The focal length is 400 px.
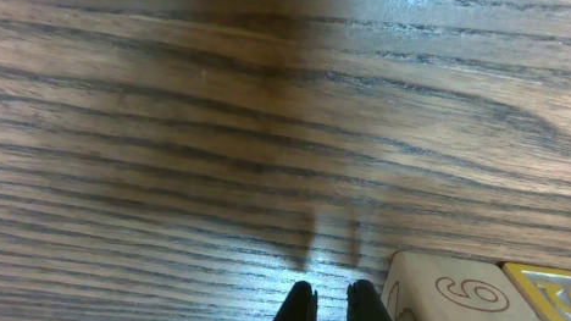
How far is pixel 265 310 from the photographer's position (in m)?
0.110

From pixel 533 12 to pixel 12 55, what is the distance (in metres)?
0.111

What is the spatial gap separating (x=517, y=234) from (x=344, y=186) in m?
0.049

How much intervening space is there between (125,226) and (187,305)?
28 mm

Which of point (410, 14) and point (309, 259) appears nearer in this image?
point (410, 14)

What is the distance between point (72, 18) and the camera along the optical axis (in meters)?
0.085

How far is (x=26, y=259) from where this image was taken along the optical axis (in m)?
0.106

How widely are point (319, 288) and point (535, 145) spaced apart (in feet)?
0.218

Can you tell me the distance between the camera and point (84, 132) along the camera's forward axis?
0.094 m

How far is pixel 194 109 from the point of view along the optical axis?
91 millimetres

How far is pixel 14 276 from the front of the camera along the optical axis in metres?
0.108

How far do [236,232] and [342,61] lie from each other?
0.049 metres

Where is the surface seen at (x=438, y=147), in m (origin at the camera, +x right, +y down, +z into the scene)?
(0.037, -0.003, 0.092)

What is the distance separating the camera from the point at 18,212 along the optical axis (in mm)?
101

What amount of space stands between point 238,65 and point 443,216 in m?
0.062

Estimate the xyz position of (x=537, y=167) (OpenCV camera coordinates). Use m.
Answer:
(0.063, 0.002, 0.093)

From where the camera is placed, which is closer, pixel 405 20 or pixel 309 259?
pixel 405 20

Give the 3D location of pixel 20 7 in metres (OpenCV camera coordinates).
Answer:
(-0.053, -0.031, 0.085)

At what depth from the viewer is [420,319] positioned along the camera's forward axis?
82mm

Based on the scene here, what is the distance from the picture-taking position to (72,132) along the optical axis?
0.094 meters
